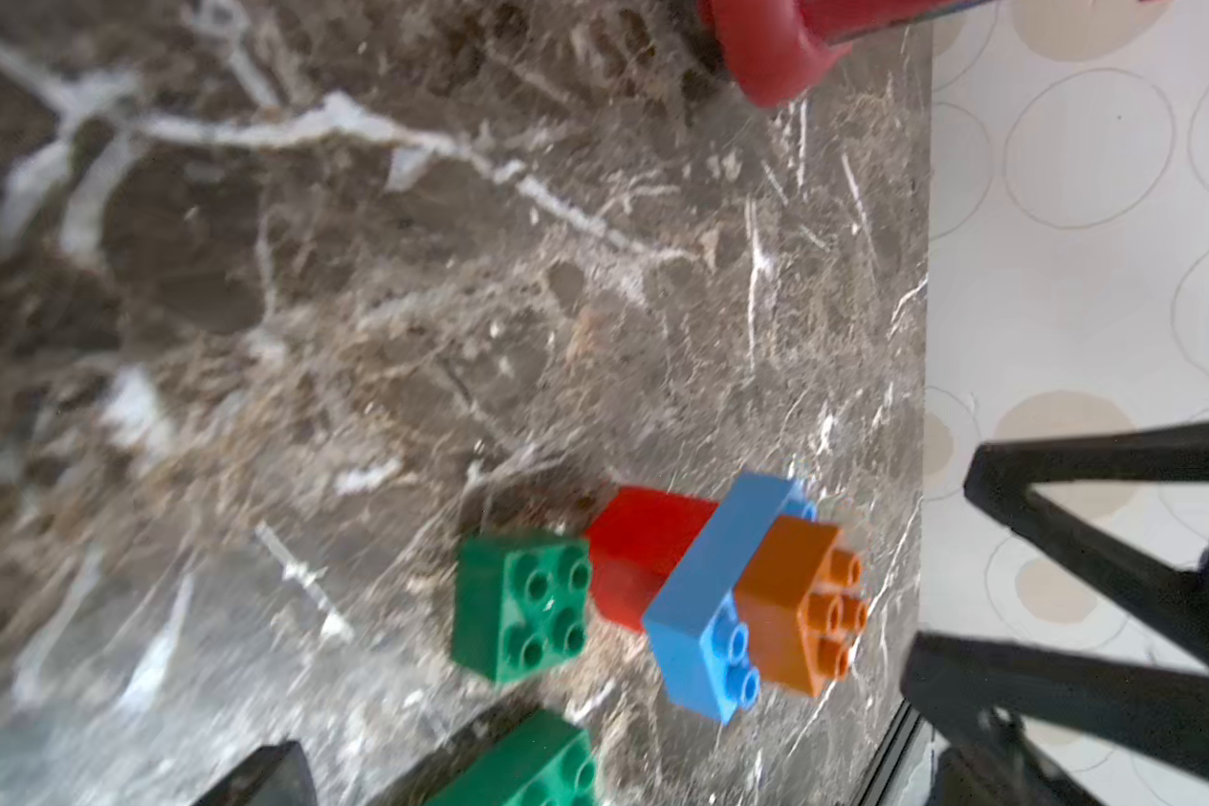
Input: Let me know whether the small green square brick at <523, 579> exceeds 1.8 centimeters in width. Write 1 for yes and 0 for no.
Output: 1
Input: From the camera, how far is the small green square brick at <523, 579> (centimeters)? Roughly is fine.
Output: Approximately 16 centimeters.
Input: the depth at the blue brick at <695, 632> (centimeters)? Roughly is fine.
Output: Approximately 16 centimeters.
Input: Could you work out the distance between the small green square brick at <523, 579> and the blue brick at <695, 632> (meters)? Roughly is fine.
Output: Approximately 0.05 meters.
